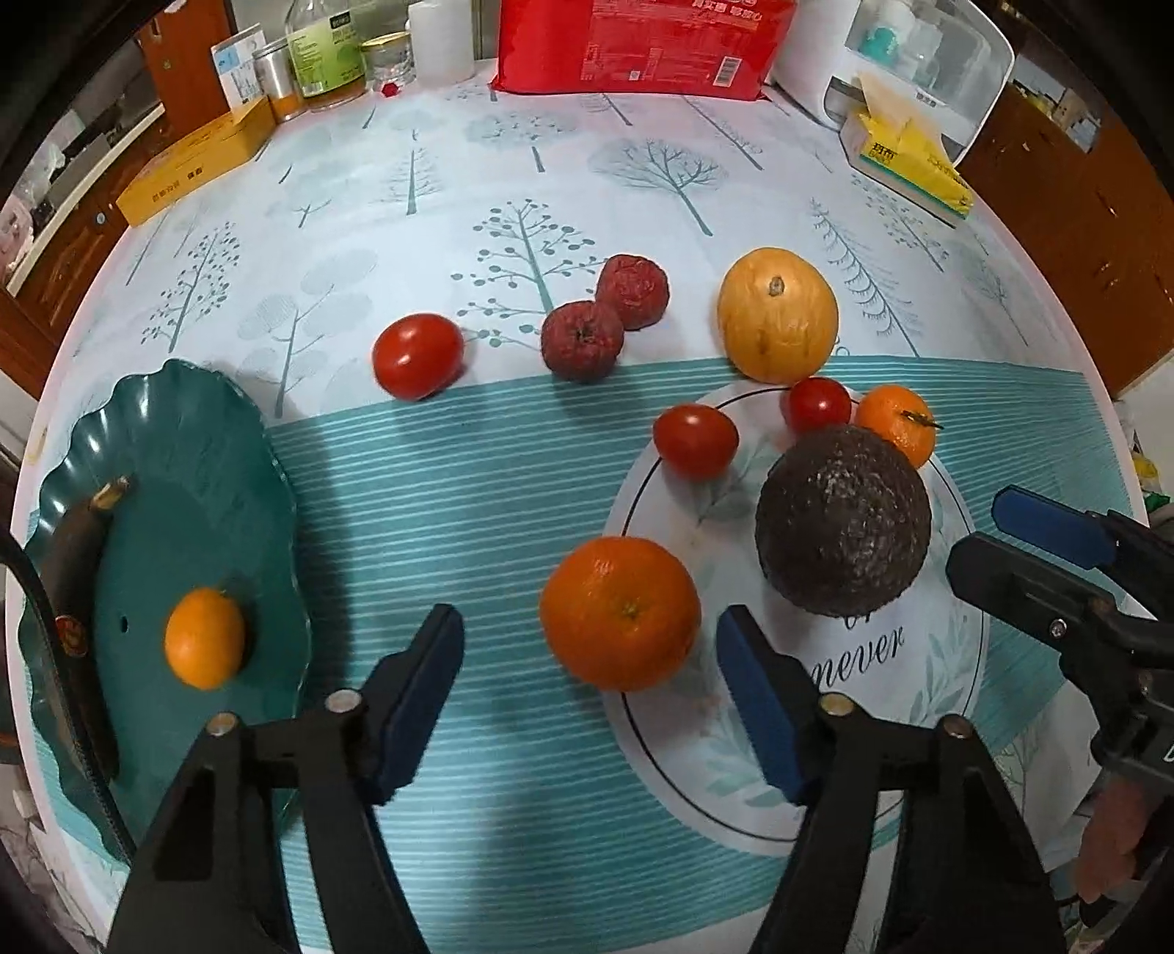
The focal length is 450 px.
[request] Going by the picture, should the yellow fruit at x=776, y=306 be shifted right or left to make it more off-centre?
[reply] right
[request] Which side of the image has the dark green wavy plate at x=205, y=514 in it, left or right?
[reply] left
